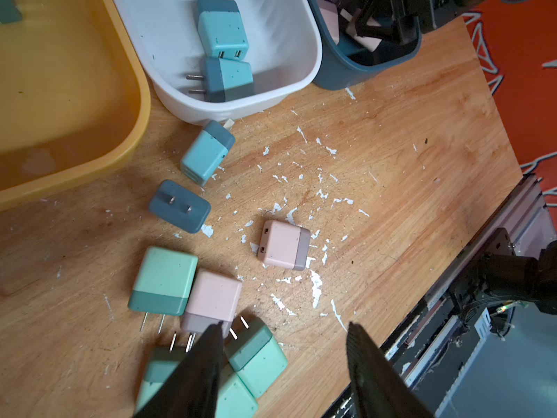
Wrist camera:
Query: Starting from the current fingertip position, how should the arm move in the gripper frame to reach the white tray located at (284, 55)? Give it in cm. Digits only. Count right and up and forward as positive.
Result: [+0.2, +10.7, +24.6]
Query: Relative to the TCP, is the yellow tray located at (47, 98) off to the right?
Result: No
Query: My fingers vs the teal plug located at (210, 148): how far apart, left to right? Give it in cm. Digits only. Use signs: + is right.
Result: -6.1
Query: In its own camera frame, must the tool tip rise or drop to point straight at the yellow tray located at (47, 98)?
Result: up
